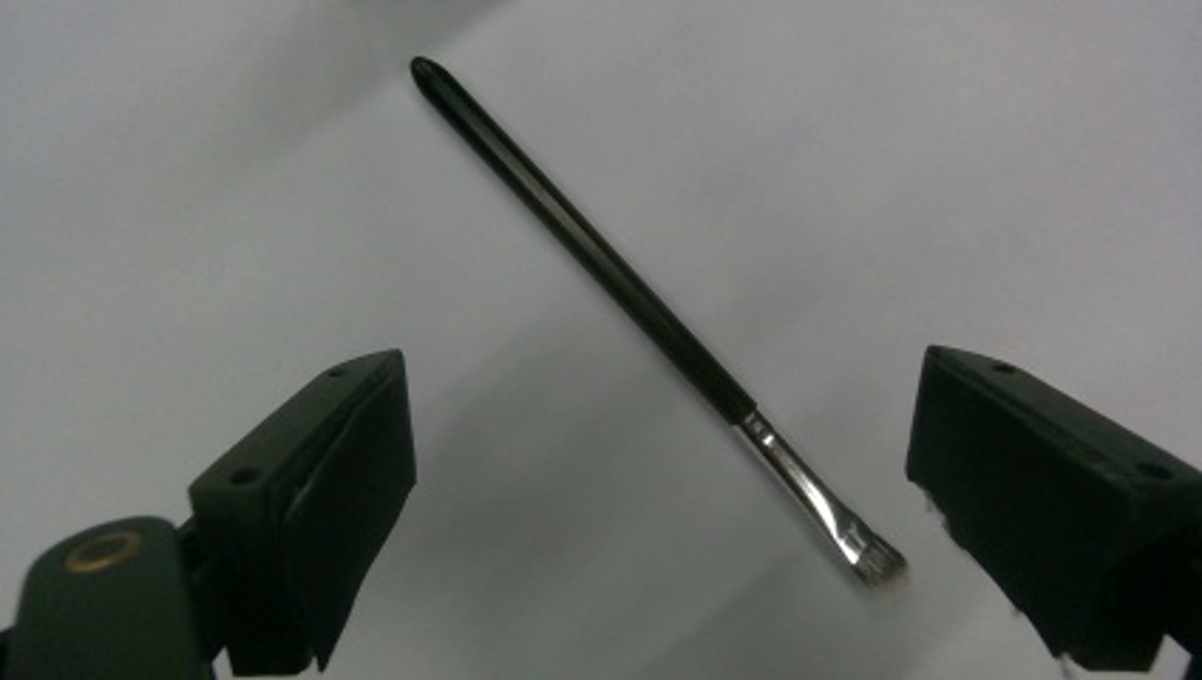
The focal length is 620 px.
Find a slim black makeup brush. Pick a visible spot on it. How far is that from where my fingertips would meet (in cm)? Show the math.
Where the fingertips would meet: at (654, 380), depth ≈ 11.4 cm
Slim black makeup brush: at (625, 293), depth ≈ 13.4 cm
Forward = object depth - fingertip depth = 13.4 - 11.4 = 2.0 cm
Right of the fingertips ≈ -0.5 cm
Down from the fingertips ≈ -1.8 cm
Straight-line distance = sqrt(forward^2 + right^2 + down^2) = sqrt(2.0^2 + (-0.5)^2 + (-1.8)^2) = 2.7 cm
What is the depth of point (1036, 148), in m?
0.144
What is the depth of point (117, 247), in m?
0.128
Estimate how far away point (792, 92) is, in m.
0.140
